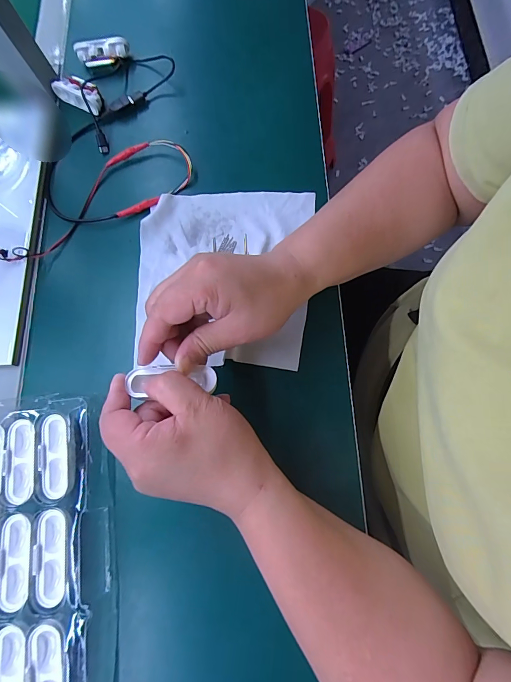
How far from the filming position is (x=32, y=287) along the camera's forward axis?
0.352 meters

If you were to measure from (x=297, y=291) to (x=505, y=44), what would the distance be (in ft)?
4.899

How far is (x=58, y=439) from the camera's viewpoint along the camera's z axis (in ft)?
0.992

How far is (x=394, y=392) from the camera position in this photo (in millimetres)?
341

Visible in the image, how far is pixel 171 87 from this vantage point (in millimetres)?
408

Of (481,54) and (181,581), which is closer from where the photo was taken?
(181,581)

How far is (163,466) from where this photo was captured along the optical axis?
21.7cm

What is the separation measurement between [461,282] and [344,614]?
212mm

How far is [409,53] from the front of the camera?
119.7 centimetres

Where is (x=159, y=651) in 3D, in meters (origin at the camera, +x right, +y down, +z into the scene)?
(-0.072, 0.232, 0.273)

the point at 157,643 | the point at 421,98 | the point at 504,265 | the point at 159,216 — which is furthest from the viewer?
the point at 421,98

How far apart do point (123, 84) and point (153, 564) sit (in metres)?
0.500

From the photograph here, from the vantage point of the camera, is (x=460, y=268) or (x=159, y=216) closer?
(x=460, y=268)

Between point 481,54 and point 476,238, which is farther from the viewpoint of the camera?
point 481,54

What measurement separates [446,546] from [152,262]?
0.330 m

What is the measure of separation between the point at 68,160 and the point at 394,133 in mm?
1127

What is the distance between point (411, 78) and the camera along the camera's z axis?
46.50 inches

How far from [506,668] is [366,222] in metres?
0.295

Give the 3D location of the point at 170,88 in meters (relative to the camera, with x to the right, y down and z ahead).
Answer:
(-0.099, -0.292, 0.408)

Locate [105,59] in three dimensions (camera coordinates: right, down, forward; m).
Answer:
(-0.170, -0.319, 0.399)

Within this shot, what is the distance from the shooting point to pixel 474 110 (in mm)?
256

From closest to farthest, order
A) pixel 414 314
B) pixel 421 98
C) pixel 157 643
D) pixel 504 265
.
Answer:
1. pixel 504 265
2. pixel 157 643
3. pixel 414 314
4. pixel 421 98

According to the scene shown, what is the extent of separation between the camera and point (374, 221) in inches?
11.42
